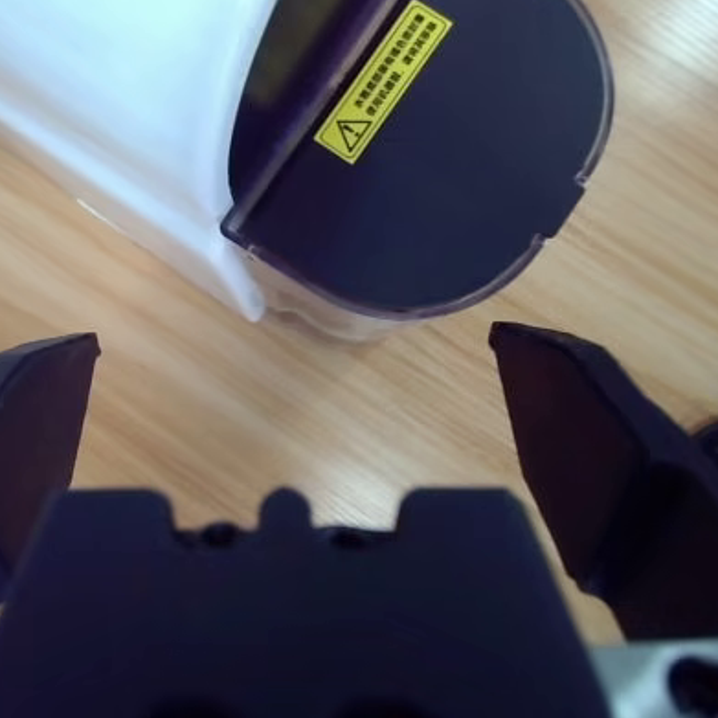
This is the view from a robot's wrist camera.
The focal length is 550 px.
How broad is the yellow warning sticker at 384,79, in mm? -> 12 mm
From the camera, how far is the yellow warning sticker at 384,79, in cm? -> 14 cm
